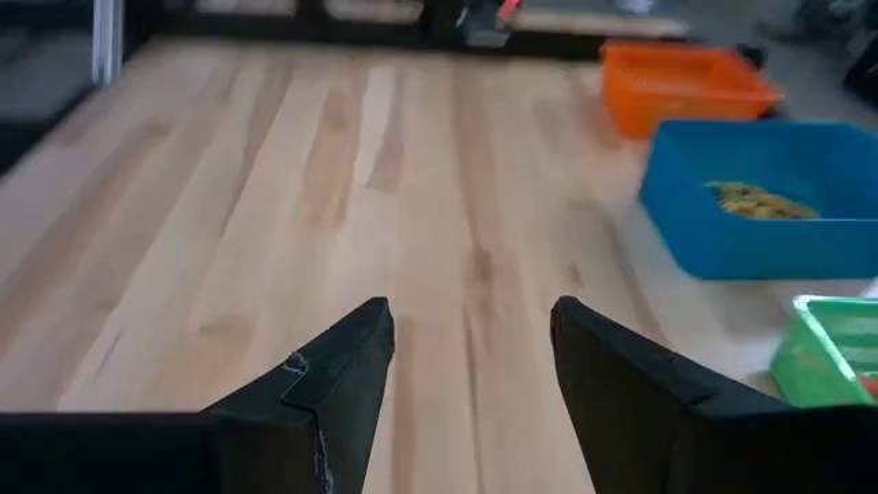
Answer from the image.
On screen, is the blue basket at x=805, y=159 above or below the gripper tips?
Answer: Above
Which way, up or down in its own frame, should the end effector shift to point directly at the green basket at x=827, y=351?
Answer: Down
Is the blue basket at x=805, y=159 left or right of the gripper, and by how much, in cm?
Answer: Right by 32.2 centimeters
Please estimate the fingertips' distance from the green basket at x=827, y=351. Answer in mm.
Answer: 223 millimeters
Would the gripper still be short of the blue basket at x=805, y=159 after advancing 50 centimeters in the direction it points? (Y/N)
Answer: N
